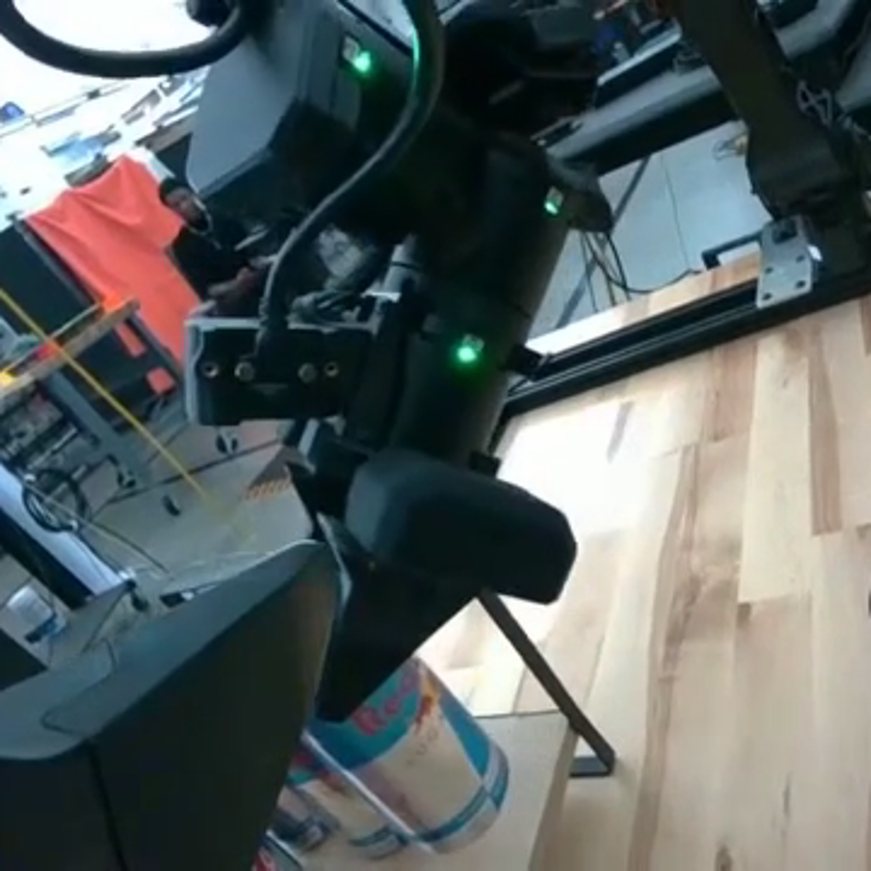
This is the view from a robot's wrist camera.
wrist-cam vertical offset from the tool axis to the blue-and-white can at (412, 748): 0.152 m down.
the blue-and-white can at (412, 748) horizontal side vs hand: Left.
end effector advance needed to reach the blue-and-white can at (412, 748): 0.139 m.
